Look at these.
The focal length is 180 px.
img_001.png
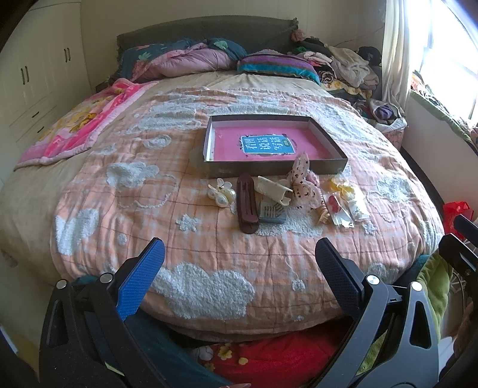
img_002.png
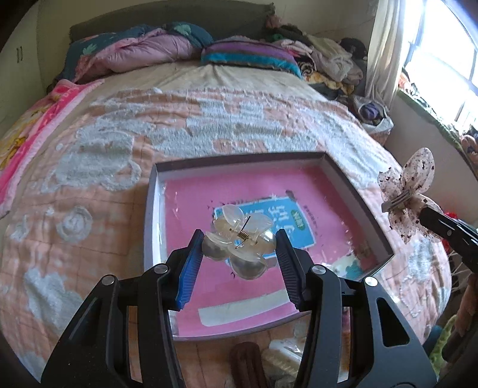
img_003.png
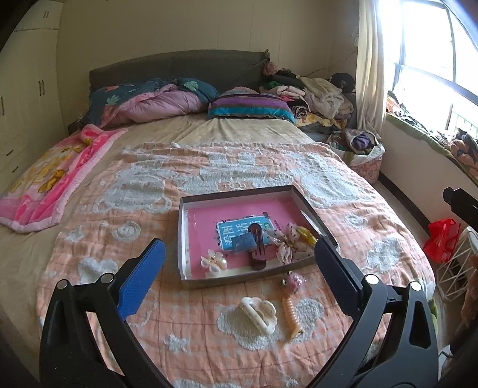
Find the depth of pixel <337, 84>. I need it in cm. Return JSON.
{"value_cm": 161.9}

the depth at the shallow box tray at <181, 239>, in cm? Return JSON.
{"value_cm": 34.9}

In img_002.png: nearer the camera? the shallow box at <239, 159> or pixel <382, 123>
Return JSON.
{"value": "shallow box at <239, 159>"}

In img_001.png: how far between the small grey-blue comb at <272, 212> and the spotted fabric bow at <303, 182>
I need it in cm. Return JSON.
{"value_cm": 6.9}

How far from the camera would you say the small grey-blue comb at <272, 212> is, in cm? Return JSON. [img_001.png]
{"value_cm": 28.9}

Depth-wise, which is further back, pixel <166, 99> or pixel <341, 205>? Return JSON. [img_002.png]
{"value": "pixel <166, 99>"}

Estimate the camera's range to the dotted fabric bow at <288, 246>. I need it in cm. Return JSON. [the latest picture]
{"value_cm": 33.8}

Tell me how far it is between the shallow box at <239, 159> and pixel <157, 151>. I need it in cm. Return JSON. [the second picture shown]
{"value_cm": 15.3}

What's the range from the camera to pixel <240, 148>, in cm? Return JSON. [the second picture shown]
{"value_cm": 34.8}

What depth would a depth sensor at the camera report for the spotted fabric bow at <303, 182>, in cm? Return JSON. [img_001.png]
{"value_cm": 27.6}

